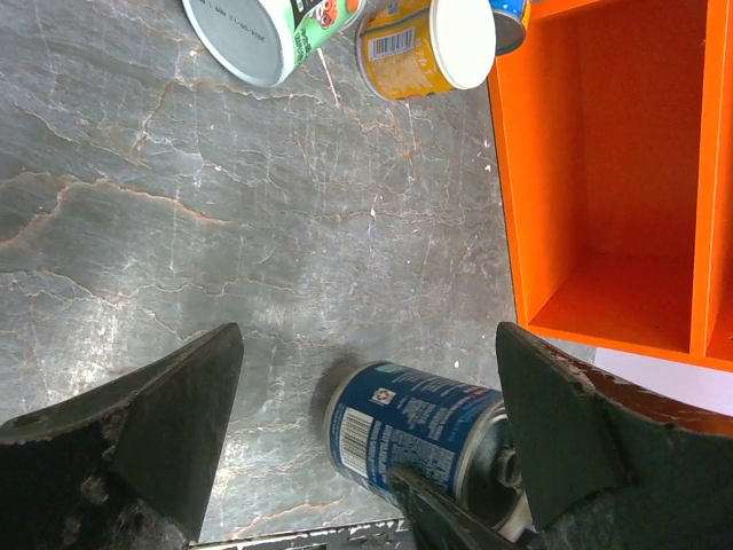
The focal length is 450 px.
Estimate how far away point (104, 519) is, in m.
0.07
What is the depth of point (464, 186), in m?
0.43
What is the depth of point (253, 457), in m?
0.28
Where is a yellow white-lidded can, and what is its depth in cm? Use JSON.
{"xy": [420, 48], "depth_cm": 27.6}
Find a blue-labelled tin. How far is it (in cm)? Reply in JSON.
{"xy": [393, 415], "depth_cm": 25.8}
